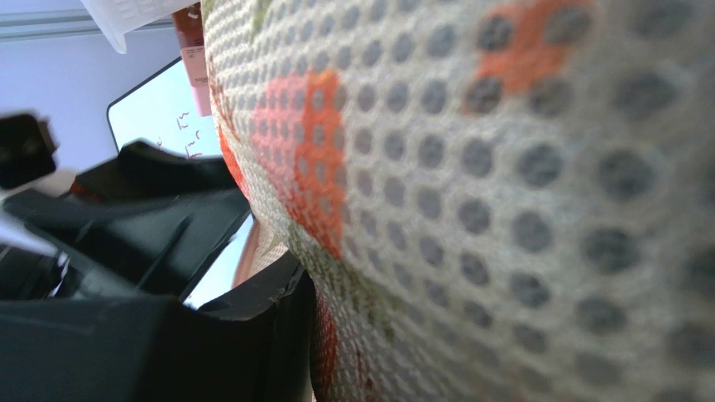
Prompt: How much further from the lens than pixel (281,381) is pixel (25,72) in centimeters? Answer in JSON.
Response: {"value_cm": 54.4}

Prompt: camera-to-pixel (70,121) minus camera-to-pixel (198,210) in centimeters? Answer in JSON.
Response: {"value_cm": 44.8}

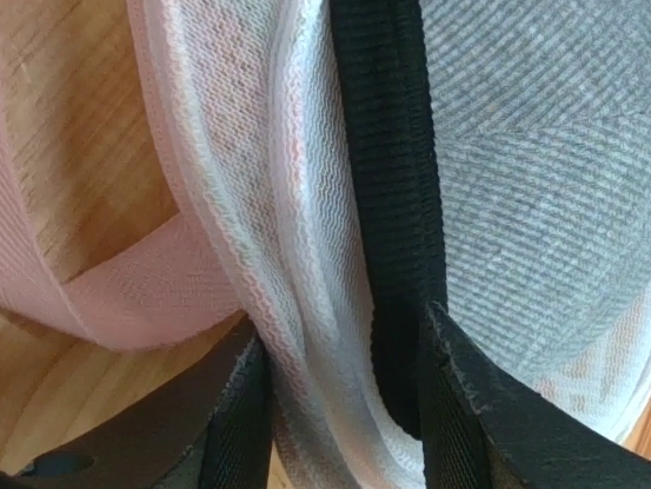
Prompt: How much further from the lens than pixel (632,469) is pixel (204,308) in centimeters? Answer in JSON.
Response: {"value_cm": 6.9}

